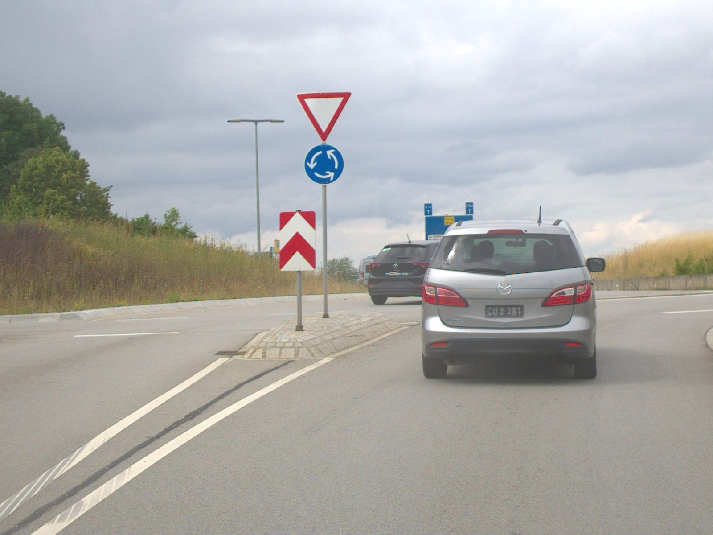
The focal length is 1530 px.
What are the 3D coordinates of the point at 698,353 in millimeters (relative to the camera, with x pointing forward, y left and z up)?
(18865, -4236, -1064)

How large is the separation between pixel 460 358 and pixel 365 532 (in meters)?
6.56

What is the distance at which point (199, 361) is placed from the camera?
60.3ft

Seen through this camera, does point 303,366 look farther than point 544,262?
Yes

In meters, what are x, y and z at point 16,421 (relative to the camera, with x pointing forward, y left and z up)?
(12.52, 2.78, -1.25)

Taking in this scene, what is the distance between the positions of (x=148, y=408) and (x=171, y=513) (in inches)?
200

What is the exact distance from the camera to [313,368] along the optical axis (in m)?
17.5

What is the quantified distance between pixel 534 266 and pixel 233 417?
3.37 m

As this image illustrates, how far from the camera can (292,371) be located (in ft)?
56.4

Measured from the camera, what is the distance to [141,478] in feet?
31.5

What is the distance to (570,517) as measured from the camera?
832 cm

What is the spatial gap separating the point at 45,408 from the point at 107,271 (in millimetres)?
28800

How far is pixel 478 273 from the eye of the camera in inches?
608

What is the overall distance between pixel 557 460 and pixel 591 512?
1875 millimetres

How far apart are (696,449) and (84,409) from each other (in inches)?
215

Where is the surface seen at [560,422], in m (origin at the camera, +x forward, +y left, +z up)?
(12.41, -1.66, -1.26)

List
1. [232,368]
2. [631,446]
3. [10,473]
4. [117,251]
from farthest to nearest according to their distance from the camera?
[117,251]
[232,368]
[631,446]
[10,473]

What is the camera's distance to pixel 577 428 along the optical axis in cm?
1202

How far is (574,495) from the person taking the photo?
9.07 m

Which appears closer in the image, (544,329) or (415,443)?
(415,443)

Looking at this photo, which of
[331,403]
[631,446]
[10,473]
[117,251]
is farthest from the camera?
[117,251]

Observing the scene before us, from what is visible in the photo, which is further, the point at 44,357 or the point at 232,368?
the point at 44,357

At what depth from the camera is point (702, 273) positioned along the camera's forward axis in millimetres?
65963
